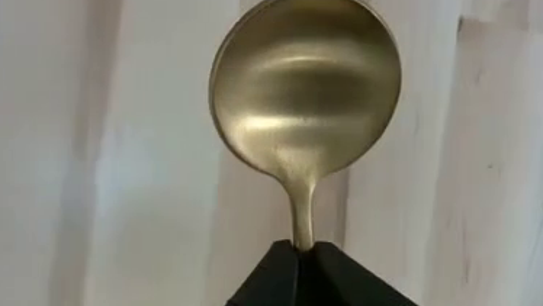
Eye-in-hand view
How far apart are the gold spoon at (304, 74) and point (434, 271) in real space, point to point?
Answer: approximately 13.0 centimeters
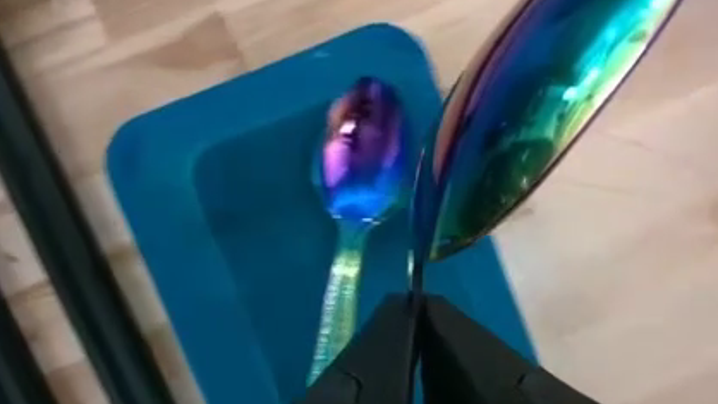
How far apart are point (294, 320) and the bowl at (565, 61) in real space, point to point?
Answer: approximately 21.3 centimeters
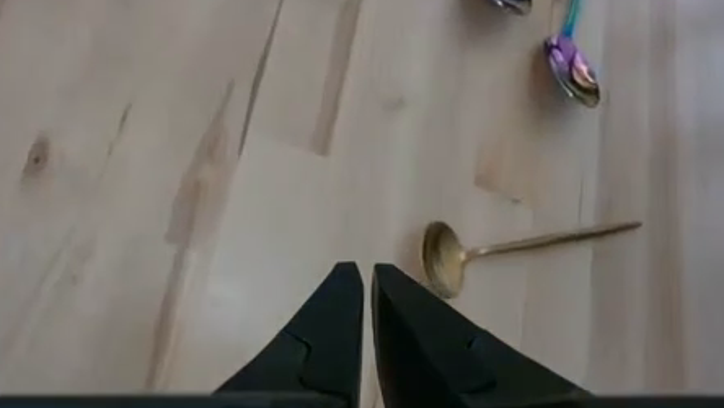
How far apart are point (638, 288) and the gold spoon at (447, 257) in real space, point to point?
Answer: approximately 14.5 centimeters
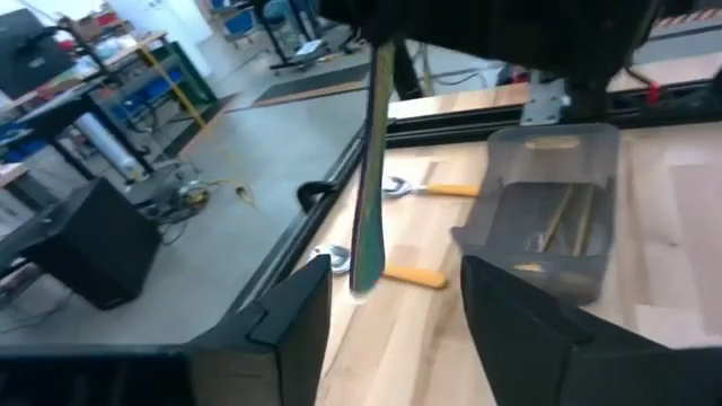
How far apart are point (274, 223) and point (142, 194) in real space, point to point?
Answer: approximately 151.8 centimeters
